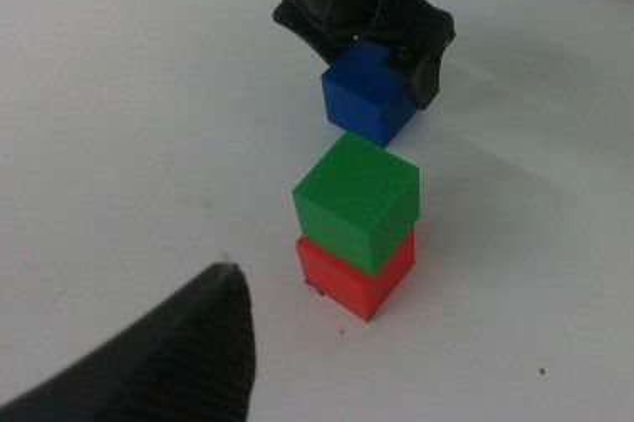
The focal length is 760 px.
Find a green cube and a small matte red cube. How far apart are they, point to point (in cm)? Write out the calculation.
Green cube: pixel (359, 190), depth ≈ 40.2 cm
Small matte red cube: pixel (359, 290), depth ≈ 43.5 cm
Offset across the image ≈ 6.1 cm
Depth offset = 43.5 - 40.2 = 3.3 cm
Distance = √(offset across the image² + depth offset²) = √(6.1² + 3.3²) = 6.9 cm
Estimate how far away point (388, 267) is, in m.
0.442
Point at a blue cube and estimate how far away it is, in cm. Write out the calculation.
Pixel: (369, 106)
Edge pixels: (335, 62), (401, 128)
Span in pixels = √((401 - 335)² + (128 - 62)²) = 93 px
True span ≈ 6.7 cm
Distance from the camera = focal length × true span / span in pixels = 760 × 6.7 / 93 = 54.8 cm
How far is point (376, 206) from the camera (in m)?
0.396
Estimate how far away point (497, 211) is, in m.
0.517
